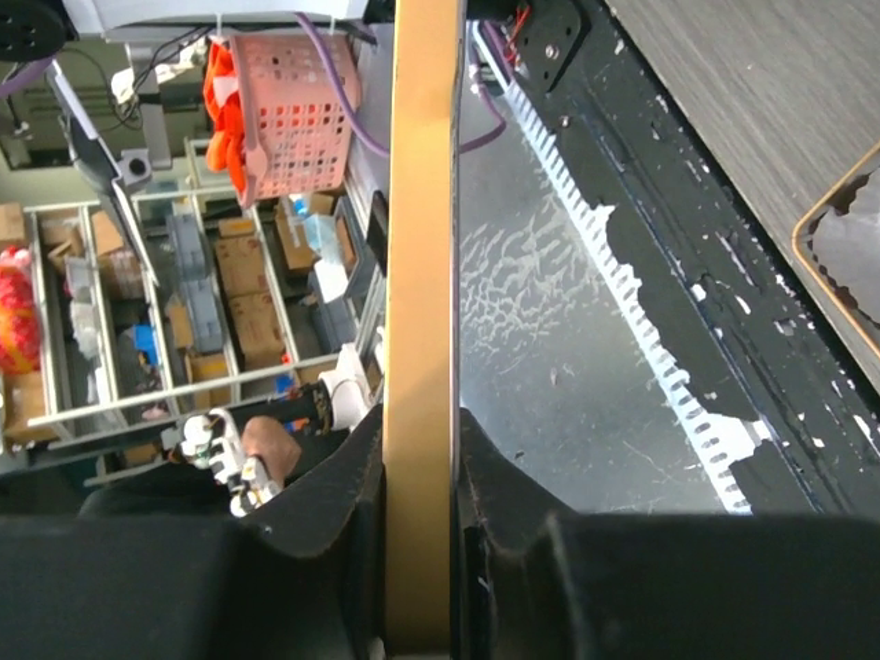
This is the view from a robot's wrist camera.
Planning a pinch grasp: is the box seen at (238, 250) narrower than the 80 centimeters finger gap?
yes
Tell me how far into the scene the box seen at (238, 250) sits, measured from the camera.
Estimated at 415.3 centimeters.
